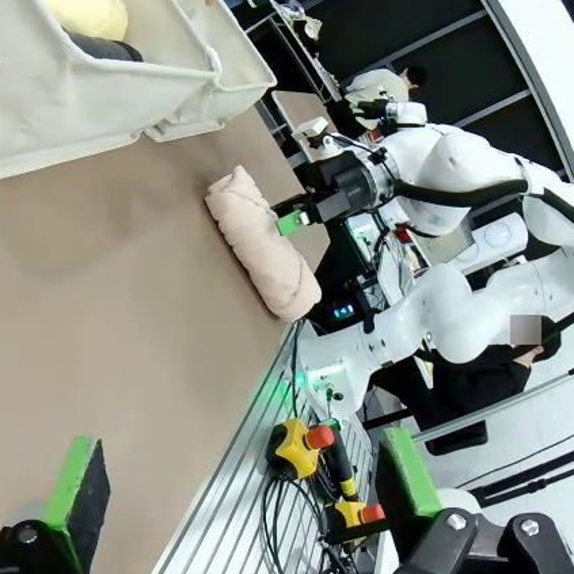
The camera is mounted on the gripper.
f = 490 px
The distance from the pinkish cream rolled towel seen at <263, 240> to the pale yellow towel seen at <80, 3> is 36.5 centimetres.
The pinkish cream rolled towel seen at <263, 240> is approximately 6.6 centimetres in width.
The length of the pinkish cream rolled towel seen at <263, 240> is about 21.3 centimetres.
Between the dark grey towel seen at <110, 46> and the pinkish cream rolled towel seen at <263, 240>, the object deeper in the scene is the pinkish cream rolled towel.
